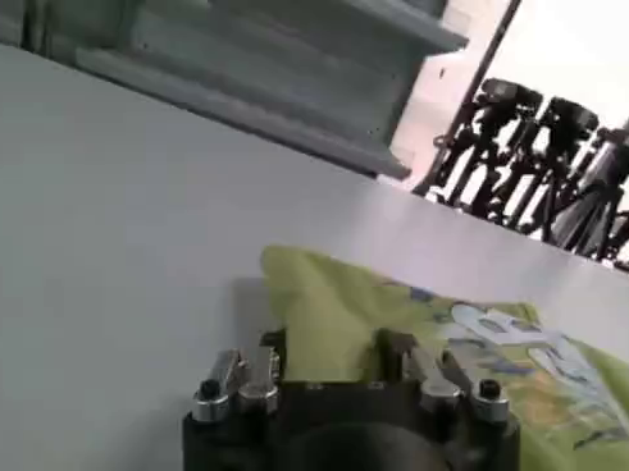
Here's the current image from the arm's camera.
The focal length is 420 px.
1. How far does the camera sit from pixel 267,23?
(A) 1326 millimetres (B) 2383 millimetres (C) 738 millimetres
(A)
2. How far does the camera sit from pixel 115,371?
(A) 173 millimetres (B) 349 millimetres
(A)
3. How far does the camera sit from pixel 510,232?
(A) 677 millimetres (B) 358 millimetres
(A)
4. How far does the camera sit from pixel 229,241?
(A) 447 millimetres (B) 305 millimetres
(B)
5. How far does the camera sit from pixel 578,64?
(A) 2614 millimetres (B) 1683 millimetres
(B)
